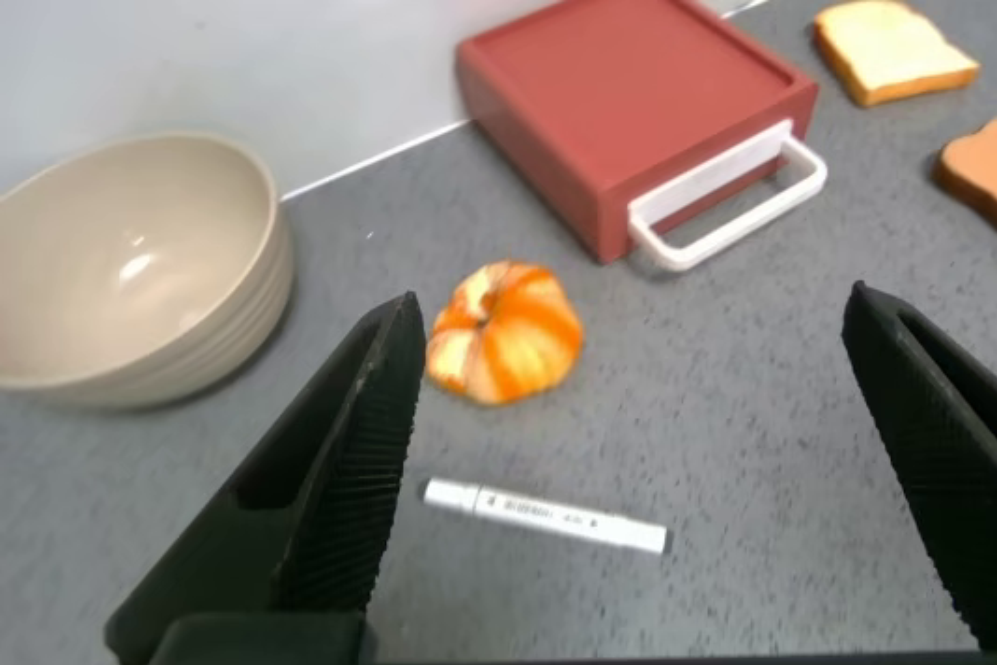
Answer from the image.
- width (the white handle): 6 cm
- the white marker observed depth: 35 cm
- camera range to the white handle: 44 cm
